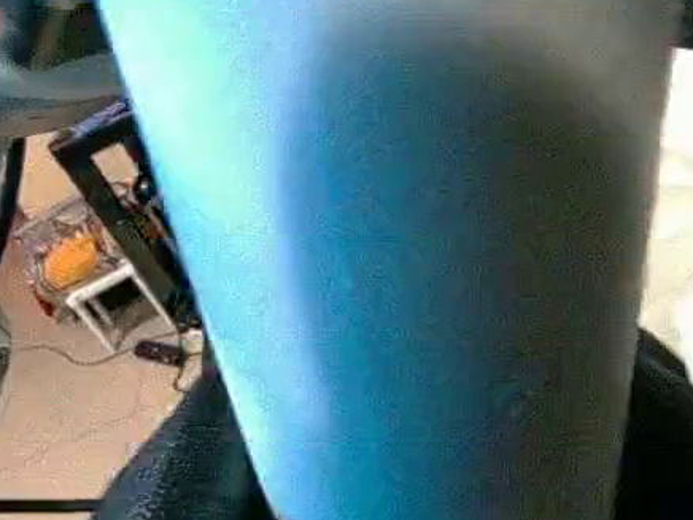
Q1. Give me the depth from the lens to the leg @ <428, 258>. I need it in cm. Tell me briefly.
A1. The leg @ <428, 258> is at a depth of 4.8 cm.

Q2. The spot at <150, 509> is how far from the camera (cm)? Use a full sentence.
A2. The distance from the camera to the spot at <150, 509> is 6.5 cm.

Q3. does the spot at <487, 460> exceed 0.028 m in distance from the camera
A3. Yes.

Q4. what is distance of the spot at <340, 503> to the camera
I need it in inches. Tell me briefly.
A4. The spot at <340, 503> sits 2.5 in from the camera.

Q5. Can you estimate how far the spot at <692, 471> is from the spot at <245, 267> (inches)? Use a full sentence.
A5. The spot at <245, 267> and the spot at <692, 471> are 2.1 in apart.

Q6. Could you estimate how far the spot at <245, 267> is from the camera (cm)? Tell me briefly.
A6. The depth of the spot at <245, 267> is 5.4 cm.

